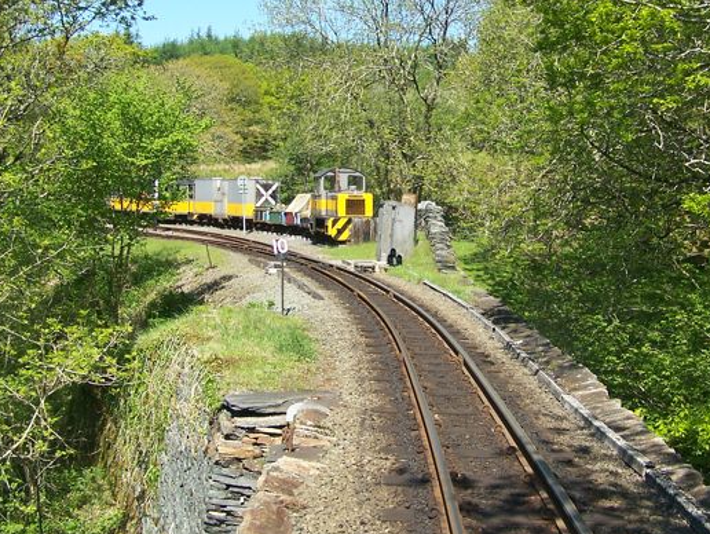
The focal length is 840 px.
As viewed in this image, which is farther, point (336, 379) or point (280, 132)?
point (280, 132)

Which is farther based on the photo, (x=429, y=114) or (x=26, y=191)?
(x=429, y=114)

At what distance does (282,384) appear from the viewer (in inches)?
494

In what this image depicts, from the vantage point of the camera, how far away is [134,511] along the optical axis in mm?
14430

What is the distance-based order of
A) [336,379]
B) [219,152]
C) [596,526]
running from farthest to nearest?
[219,152] → [336,379] → [596,526]

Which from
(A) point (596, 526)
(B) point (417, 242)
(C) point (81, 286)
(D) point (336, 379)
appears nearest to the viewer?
(A) point (596, 526)

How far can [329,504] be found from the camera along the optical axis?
839 centimetres

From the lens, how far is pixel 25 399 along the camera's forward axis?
1260 centimetres

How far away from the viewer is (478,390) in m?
12.4

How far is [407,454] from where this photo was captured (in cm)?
966

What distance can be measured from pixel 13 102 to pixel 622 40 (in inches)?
387

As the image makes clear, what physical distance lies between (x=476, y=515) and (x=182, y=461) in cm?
466

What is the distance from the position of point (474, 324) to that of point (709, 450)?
7112mm

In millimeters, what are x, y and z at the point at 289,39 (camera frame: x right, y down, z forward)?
(-3343, -11684, 42597)

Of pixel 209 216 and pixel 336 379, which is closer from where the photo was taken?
pixel 336 379

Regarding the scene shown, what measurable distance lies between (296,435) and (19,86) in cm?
898

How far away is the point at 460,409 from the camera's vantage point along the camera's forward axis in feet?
37.5

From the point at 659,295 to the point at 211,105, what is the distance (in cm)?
6137

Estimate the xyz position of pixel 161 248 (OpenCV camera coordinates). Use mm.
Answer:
(-7900, -796, 35066)

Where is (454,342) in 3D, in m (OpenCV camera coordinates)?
(1.85, 1.38, 15.44)

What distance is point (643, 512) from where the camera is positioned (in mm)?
7768

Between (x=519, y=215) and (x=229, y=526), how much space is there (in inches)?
478

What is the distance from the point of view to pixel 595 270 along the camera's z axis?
17023 mm
